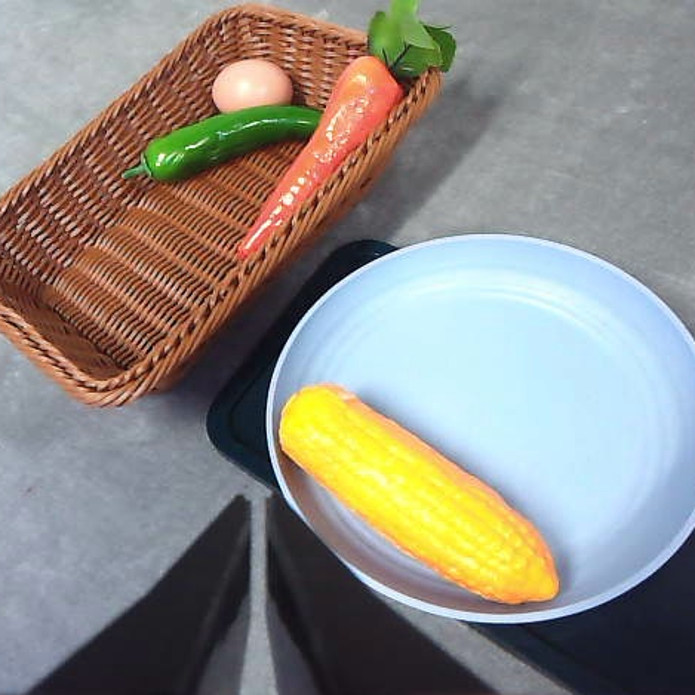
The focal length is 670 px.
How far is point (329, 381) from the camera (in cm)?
35.5
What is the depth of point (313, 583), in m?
0.086
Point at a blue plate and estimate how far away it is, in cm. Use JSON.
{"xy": [599, 371], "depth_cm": 32.7}
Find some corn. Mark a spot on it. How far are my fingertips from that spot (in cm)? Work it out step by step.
Where the fingertips would meet: pixel (260, 513), depth ~ 12.3 cm
Corn: pixel (415, 492), depth ~ 27.9 cm
Ahead = object depth - fingertip depth = 27.9 - 12.3 = 15.6 cm
Right of the fingertips ~ 6.6 cm
Down from the fingertips ~ 2.9 cm
Total distance = sqrt(ahead**2 + right**2 + down**2) = sqrt(15.6**2 + 6.6**2 + 2.9**2) = 17.2 cm
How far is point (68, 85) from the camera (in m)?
0.595
